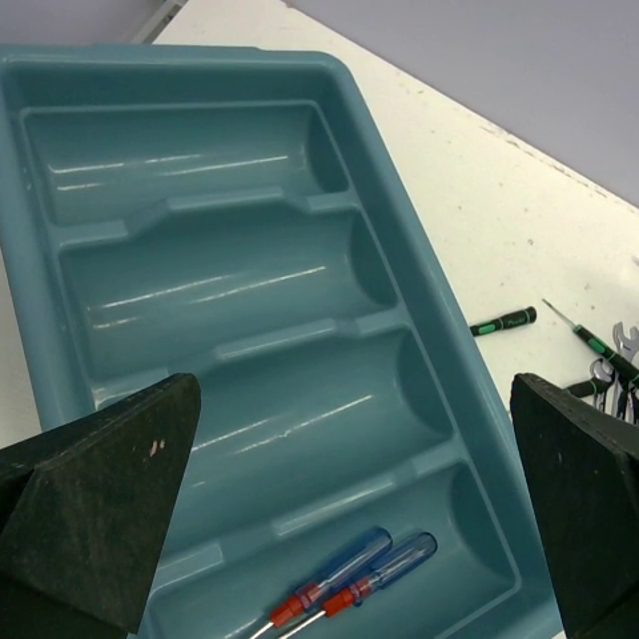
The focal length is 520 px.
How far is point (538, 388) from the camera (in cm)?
12.9
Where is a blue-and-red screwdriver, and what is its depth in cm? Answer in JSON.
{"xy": [410, 553], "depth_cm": 40.1}
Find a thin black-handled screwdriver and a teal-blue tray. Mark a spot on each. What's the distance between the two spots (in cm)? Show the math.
Thin black-handled screwdriver: at (525, 316), depth ~ 55.0 cm
Teal-blue tray: at (205, 218), depth ~ 39.5 cm
Difference across the image ~ 29.7 cm
Depth difference = 55.0 - 39.5 = 15.5 cm
Total distance = sqrt(difference across the image**2 + depth difference**2) = sqrt(29.7**2 + 15.5**2) = 33.5 cm
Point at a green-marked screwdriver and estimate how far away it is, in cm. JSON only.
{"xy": [626, 369], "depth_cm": 57.4}
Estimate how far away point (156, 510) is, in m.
0.122
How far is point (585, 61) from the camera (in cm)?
58.7
